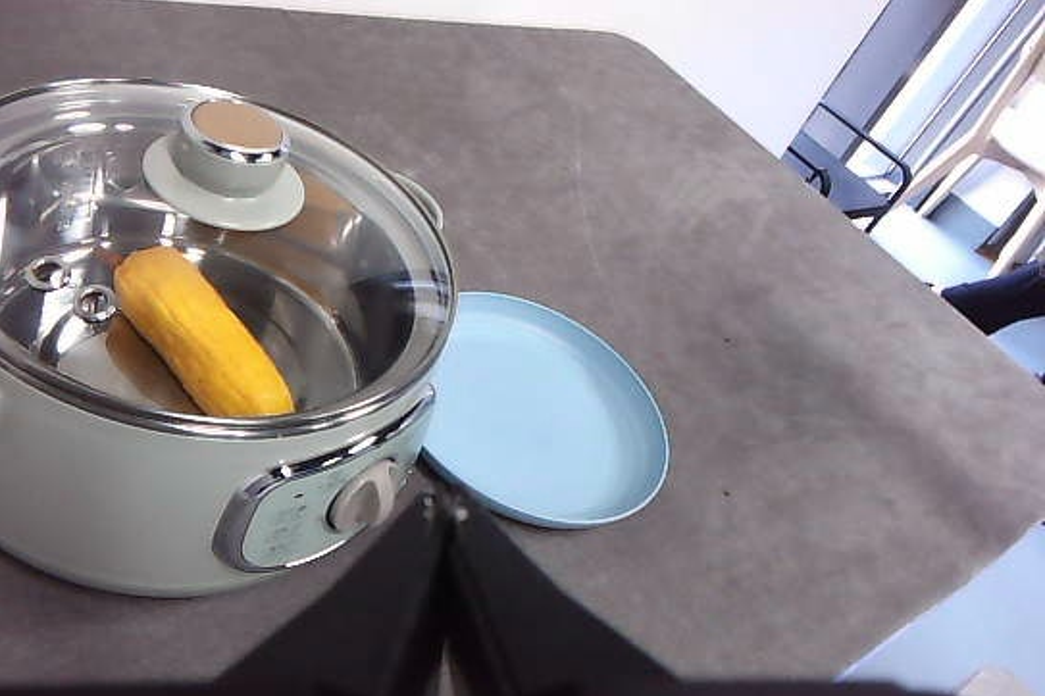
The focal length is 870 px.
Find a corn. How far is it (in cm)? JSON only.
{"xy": [179, 312], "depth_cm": 43.1}
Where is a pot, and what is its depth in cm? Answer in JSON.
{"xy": [54, 431], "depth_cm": 32.5}
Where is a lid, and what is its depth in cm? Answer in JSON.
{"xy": [64, 177], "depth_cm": 44.5}
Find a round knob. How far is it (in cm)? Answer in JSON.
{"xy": [366, 498], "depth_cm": 38.3}
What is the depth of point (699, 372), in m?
0.700
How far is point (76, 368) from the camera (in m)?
0.450
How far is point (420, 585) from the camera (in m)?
0.101
